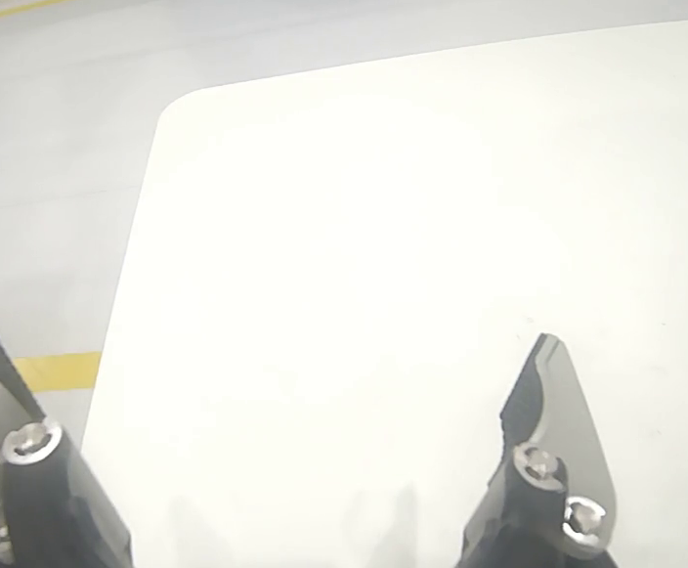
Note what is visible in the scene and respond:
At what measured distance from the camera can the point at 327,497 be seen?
26.3 centimetres

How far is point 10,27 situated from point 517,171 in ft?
10.485

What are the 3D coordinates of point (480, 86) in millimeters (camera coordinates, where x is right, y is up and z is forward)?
(135, 196, 493)

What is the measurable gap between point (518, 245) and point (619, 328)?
0.295 feet

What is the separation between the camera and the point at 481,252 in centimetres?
36.6

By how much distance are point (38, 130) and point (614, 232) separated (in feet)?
7.027

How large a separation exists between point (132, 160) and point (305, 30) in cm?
95.9

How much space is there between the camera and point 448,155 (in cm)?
43.7

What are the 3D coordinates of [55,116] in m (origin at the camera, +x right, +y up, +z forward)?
(-1.208, 0.709, 1.868)

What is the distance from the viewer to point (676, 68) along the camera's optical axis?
0.484 meters

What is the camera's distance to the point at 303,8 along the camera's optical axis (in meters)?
2.172

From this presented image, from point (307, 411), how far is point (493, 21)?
6.760ft

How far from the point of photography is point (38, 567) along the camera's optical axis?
61mm

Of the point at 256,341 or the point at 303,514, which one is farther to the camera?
the point at 256,341

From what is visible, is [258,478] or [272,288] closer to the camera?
[258,478]

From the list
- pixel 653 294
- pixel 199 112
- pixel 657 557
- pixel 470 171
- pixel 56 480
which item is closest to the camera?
pixel 56 480

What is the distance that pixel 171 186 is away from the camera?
1.475 feet

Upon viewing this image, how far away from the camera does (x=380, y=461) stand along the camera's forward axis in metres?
0.274

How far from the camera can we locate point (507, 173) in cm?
41.6

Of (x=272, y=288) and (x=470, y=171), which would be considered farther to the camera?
(x=470, y=171)

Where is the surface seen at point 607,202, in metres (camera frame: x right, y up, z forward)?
(0.204, 0.062, 0.386)

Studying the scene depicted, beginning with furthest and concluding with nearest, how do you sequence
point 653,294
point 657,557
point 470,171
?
point 470,171 > point 653,294 > point 657,557

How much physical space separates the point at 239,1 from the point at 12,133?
123.8 centimetres
